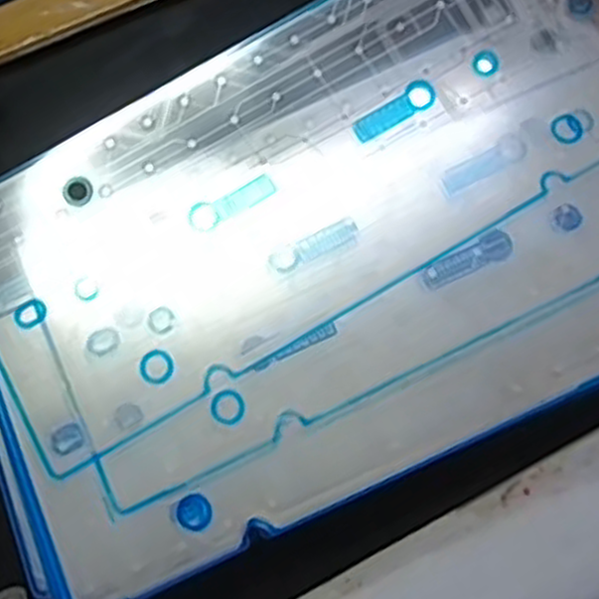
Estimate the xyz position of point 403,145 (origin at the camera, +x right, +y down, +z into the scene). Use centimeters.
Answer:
(4.1, -6.1, 30.1)

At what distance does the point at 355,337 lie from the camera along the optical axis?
0.957 ft

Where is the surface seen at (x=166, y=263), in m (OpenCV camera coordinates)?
(-0.051, -0.015, 0.292)

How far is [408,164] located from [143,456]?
14.7 centimetres

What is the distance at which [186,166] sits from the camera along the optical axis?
0.968ft

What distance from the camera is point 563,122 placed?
11.95 inches

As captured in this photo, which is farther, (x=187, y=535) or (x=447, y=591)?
(x=447, y=591)

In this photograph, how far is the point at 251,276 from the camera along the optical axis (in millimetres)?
293

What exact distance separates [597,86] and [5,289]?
244mm

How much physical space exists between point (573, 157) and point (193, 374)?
16.7cm

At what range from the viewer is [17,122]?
1.116ft

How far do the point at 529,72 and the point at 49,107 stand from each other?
0.212 meters

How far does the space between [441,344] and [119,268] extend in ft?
0.402

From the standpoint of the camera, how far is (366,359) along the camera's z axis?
0.292 meters

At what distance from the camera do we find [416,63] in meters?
0.303

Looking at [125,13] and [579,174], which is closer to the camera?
[579,174]

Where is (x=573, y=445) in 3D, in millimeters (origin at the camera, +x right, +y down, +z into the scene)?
(110, 56, 336)

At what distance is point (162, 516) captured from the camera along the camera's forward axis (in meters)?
0.283

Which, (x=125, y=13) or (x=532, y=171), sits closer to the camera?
(x=532, y=171)

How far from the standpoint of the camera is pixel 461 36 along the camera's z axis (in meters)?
0.304

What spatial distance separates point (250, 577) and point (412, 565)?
0.064 metres
